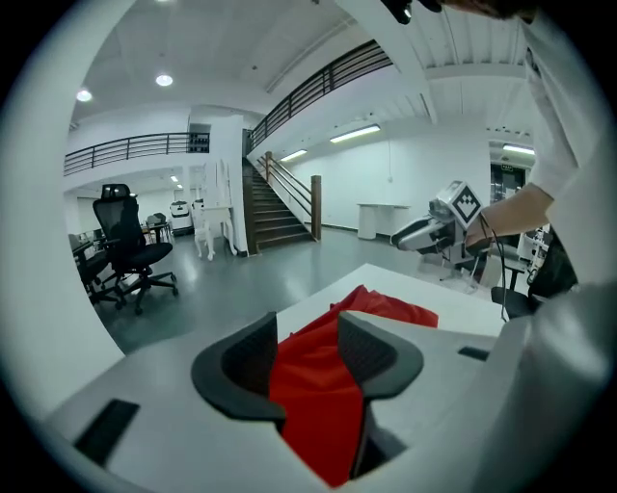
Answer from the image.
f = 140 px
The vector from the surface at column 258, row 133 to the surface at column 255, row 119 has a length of 173.6cm.
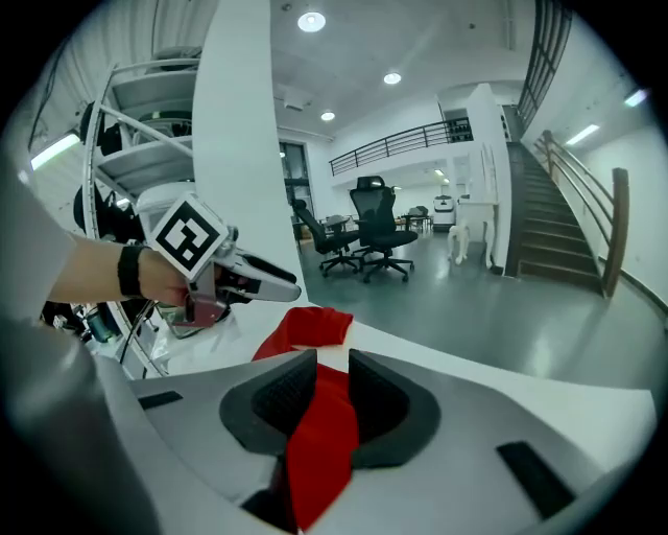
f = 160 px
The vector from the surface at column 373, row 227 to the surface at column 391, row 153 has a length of 508.3cm.
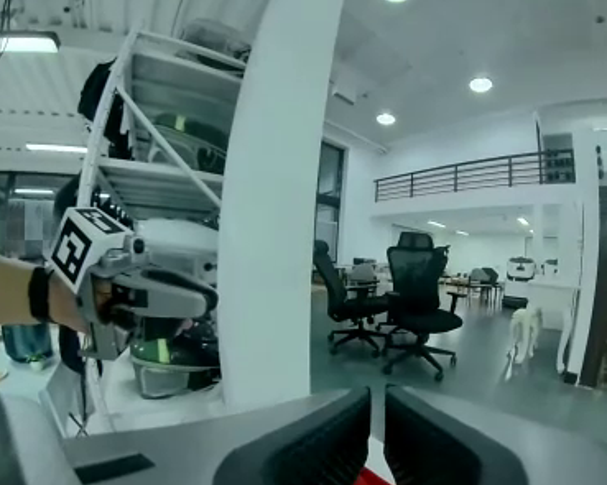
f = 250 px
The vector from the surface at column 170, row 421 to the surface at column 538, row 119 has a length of 779.4cm.
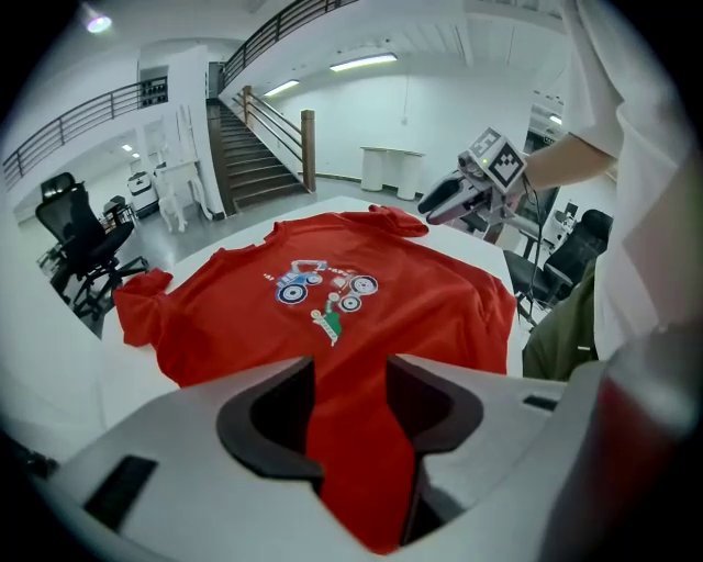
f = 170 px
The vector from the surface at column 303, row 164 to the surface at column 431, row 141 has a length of 214.3cm.
